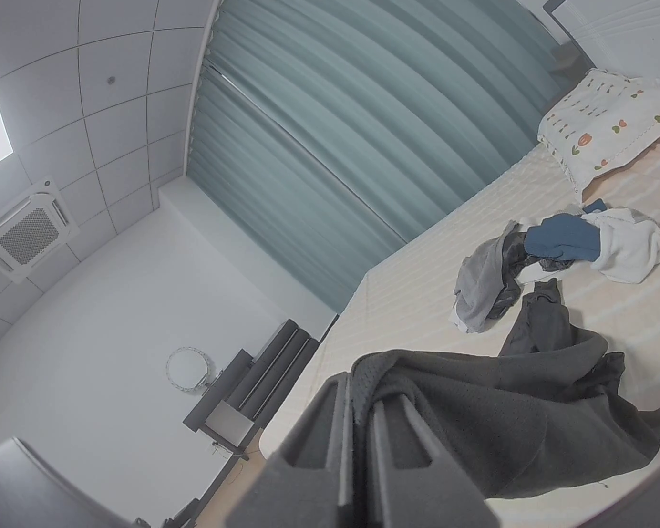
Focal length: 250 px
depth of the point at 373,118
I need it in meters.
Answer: 1.486
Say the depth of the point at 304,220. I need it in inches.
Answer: 97.1
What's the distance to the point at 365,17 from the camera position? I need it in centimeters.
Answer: 107.0
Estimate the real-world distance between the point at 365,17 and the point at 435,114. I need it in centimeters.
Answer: 75.7
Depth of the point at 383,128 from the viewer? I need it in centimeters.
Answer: 149.6
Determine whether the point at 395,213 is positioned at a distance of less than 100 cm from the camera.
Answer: no
